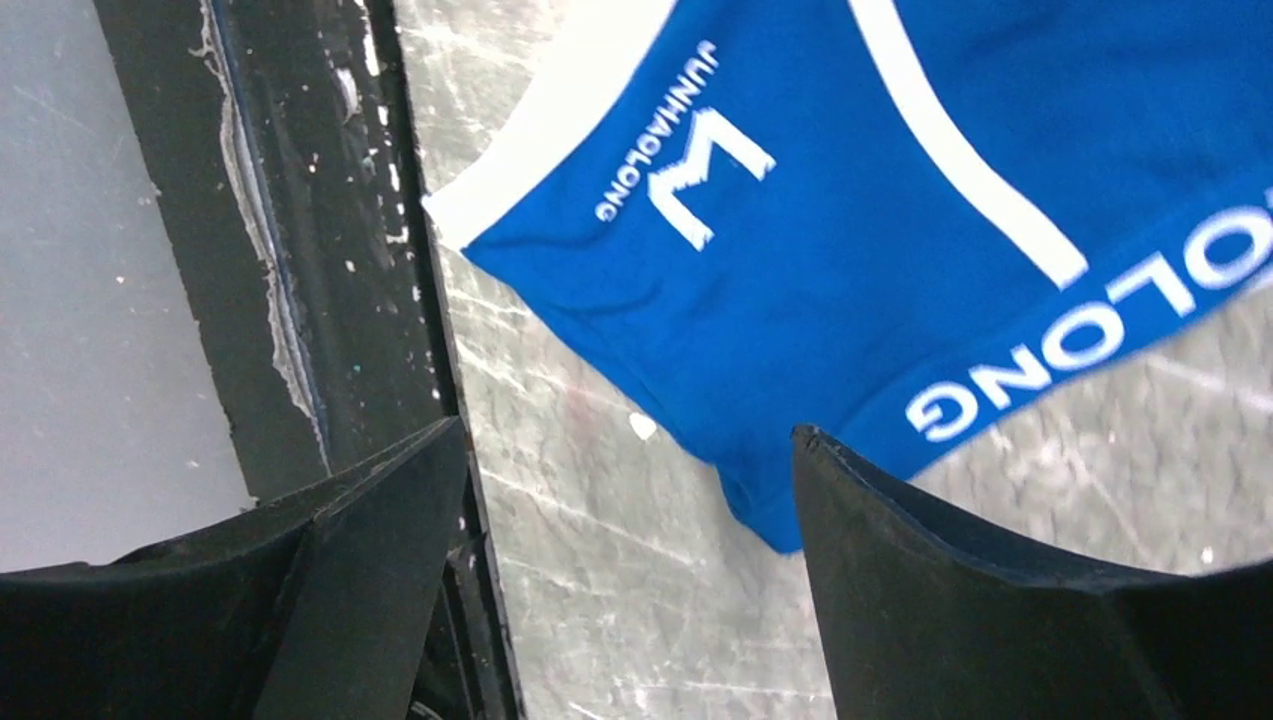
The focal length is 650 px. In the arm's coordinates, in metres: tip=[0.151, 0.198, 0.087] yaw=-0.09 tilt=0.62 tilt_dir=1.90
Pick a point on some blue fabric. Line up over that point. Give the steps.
Blue fabric: at (854, 291)
Spot straight below the gripper: (693, 351)
Error right in the image ≈ 0.049 m
Error up in the image ≈ 0.023 m
Image right, in the arm's axes = (cos(yaw), sin(yaw)) = (cos(-0.09), sin(-0.09)) = (0.996, -0.090)
Image up, in the arm's axes = (-sin(yaw), cos(yaw)) = (0.090, 0.996)
Move = error right * image right + error up * image up = 0.049 * (0.996, -0.090) + 0.023 * (0.090, 0.996) = (0.051, 0.018) m
New position = tip + move = (0.151, 0.198) + (0.051, 0.018) = (0.202, 0.216) m
Length of the move = sqrt(0.051^2 + 0.018^2) = 0.054 m
Lined up before the move (within 0.02 m)? 0.054 >= 0.02, so no
